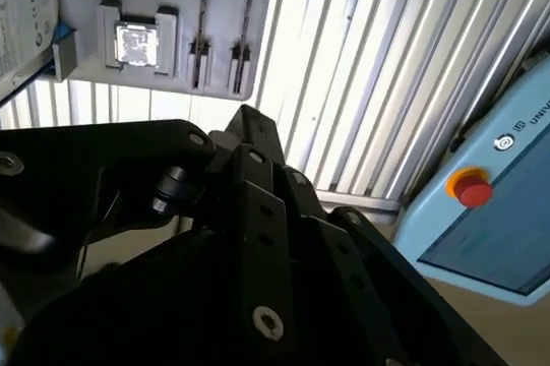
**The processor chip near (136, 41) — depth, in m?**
About 0.332 meters.

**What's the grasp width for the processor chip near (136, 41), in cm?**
That'd be about 3.4 centimeters.

